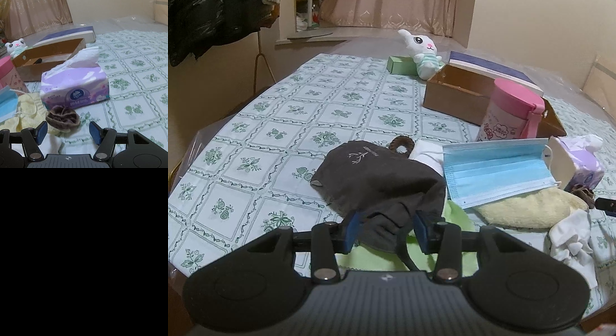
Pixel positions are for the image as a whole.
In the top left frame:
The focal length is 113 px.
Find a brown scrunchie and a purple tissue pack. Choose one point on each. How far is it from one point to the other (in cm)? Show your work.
Brown scrunchie: at (62, 117), depth ~ 18.6 cm
Purple tissue pack: at (76, 86), depth ~ 20.6 cm
Difference across the image ~ 5.9 cm
Depth difference = 20.6 - 18.6 = 2.0 cm
Total distance = sqrt(difference across the image**2 + depth difference**2) = sqrt(5.9**2 + 2.0**2) = 6.2 cm
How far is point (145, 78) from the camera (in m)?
0.25
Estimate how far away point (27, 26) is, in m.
1.79
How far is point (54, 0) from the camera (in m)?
1.43
